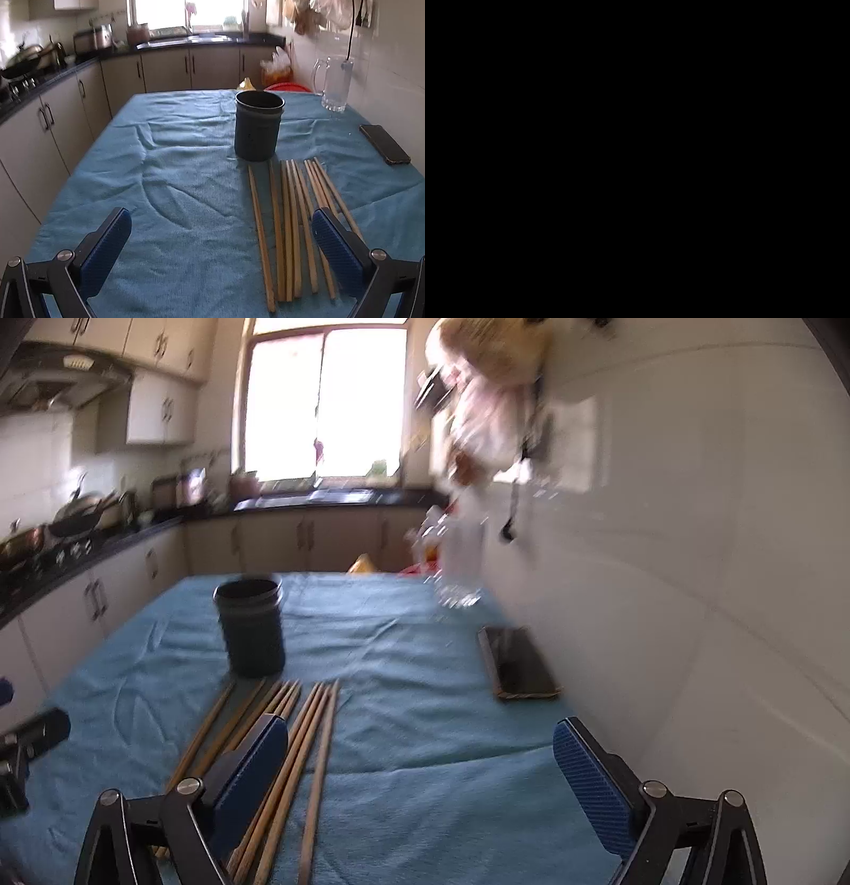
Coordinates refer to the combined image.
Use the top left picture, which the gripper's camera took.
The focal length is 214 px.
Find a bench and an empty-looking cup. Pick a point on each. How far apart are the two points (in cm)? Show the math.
Bench: at (172, 211), depth: about 26.7 cm
Empty-looking cup: at (258, 128), depth: about 32.3 cm
Difference across the image: about 16.6 cm
Depth difference = 32.3 - 26.7 = 5.6 cm
Distance = sqrt(difference across the image^2 + depth difference^2) = sqrt(16.6^2 + 5.6^2) = 17.5 cm
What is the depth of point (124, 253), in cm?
20.6
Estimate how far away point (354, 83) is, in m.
0.692
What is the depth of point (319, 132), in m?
0.446
